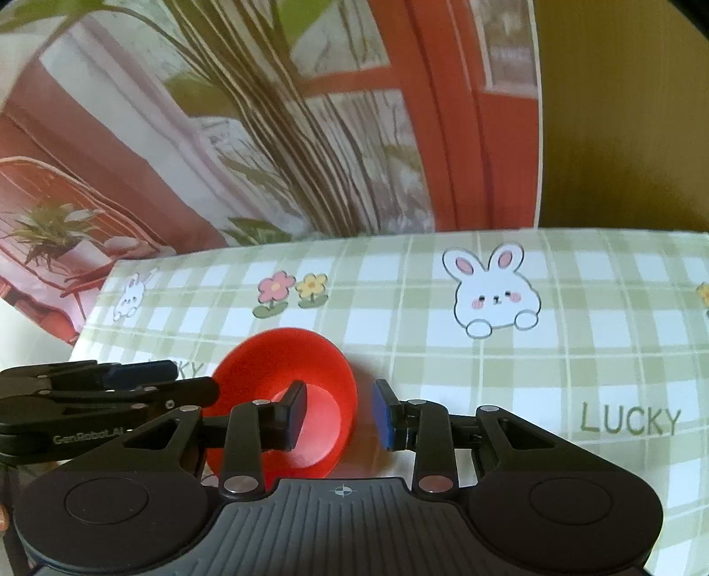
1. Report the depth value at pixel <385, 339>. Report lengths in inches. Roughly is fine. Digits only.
10
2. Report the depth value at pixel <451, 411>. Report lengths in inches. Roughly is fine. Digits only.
8
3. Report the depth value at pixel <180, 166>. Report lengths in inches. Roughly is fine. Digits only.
12
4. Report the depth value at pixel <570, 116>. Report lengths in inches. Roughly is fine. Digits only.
7
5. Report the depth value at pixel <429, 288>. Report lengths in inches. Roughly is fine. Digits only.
10
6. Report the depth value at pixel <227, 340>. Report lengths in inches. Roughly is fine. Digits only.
12
